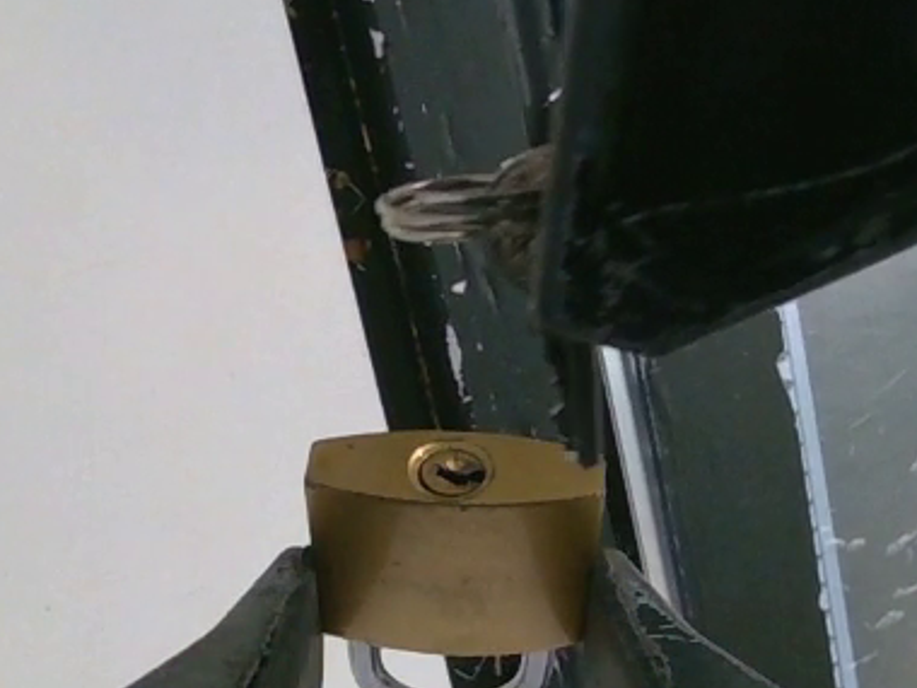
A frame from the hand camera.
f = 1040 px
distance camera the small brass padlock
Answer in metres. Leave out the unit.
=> 0.124
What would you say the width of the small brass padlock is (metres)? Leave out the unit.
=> 0.036
